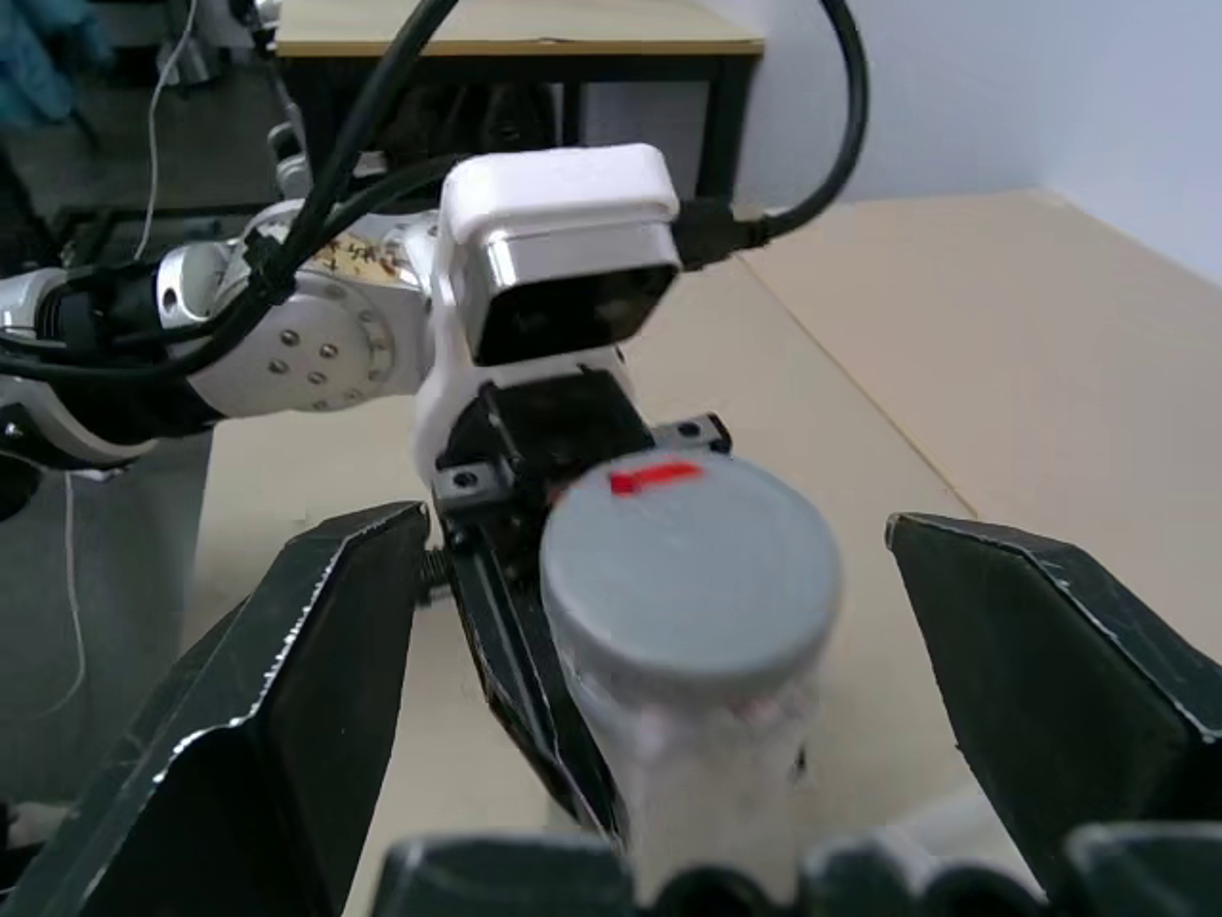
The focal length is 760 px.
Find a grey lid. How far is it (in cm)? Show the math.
Position in the image: (694, 583)
Endpoints: (541, 576), (839, 576)
Apparent span = 839 - 541 = 298 px
Actual span ≈ 4.2 cm
Depth = focal length × actual span / apparent span = 760 × 4.2 / 298 = 10.7 cm
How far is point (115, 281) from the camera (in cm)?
24.6
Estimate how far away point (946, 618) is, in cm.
9.1
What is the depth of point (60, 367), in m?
0.237
